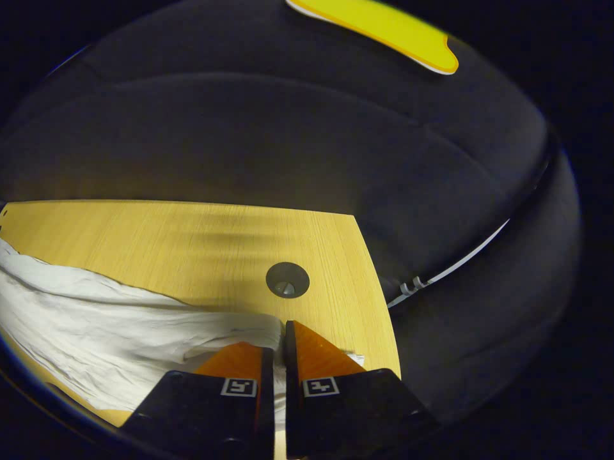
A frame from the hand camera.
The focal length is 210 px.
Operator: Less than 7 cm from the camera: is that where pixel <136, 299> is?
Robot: No
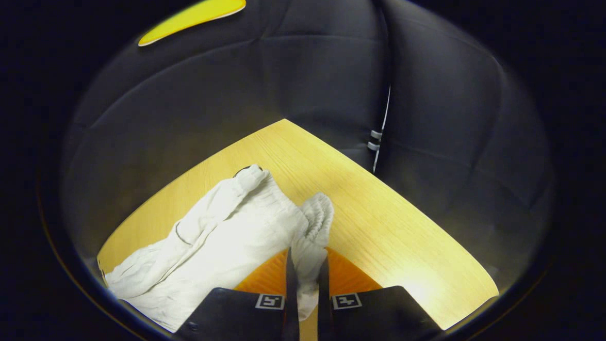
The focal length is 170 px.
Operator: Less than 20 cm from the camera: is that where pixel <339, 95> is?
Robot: No
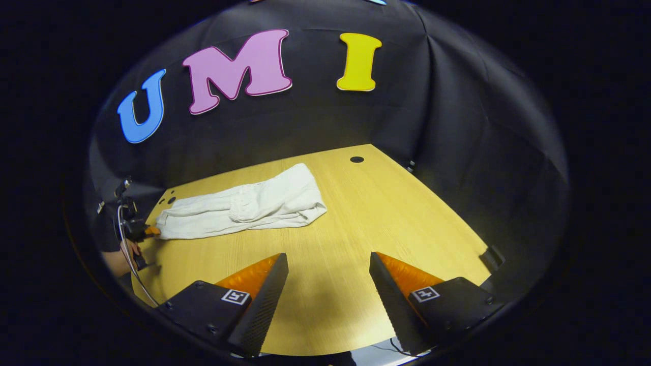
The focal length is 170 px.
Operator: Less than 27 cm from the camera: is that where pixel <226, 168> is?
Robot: No
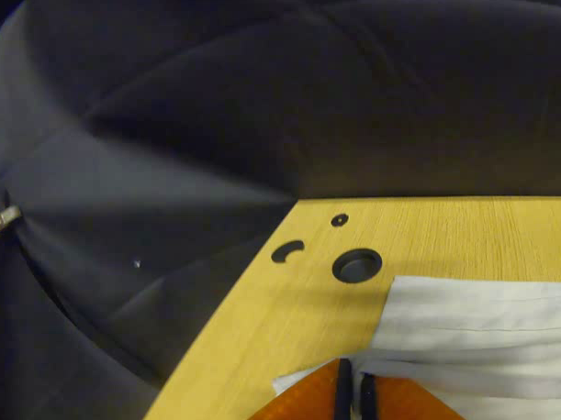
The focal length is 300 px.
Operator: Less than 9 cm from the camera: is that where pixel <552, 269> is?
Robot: No
